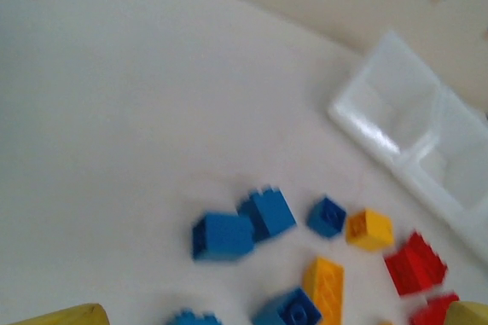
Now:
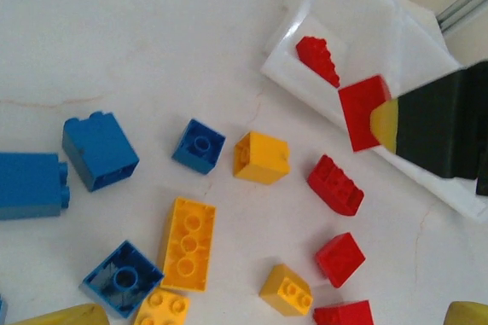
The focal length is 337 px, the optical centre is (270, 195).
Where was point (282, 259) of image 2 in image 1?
[387, 318]
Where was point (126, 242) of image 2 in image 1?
[298, 288]
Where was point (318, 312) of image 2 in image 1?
out of view
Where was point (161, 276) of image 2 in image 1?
[320, 318]
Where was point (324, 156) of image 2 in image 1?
[414, 230]
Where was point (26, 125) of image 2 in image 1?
[214, 192]
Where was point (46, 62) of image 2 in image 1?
[225, 147]
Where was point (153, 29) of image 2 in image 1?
[288, 124]
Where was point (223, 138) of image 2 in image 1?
[344, 212]
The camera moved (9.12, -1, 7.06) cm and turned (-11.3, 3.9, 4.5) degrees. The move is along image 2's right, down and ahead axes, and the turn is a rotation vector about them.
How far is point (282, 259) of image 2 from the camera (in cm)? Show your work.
In image 1: (387, 318)
Lens distortion: small
With the camera's turn undone = (387, 318) rotated by (11.3, -3.9, -4.5) degrees = (363, 237)
Parallax in x = 363 - 282 = 81 px
Pixels from centre = 363 - 270 = 93 px
Depth = (focal length · move right - pixels from centre · move ahead) / parallax = (337 · 9.12 - 93 · 7.06) / 81 = (3073.44 - 656.58) / 81 = 2416.86 / 81 = 29.8 cm
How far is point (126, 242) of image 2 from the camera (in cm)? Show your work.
In image 1: (298, 288)
Lens distortion: small
With the camera's turn undone = (298, 288) rotated by (11.3, -3.9, -4.5) degrees = (279, 218)
Parallax in x = 279 - 126 = 153 px
Pixels from centre = 279 - 270 = 9 px
Depth = (focal length · move right - pixels from centre · move ahead) / parallax = (337 · 9.12 - 9 · 7.06) / 153 = (3073.44 - 63.54) / 153 = 3009.9 / 153 = 19.7 cm
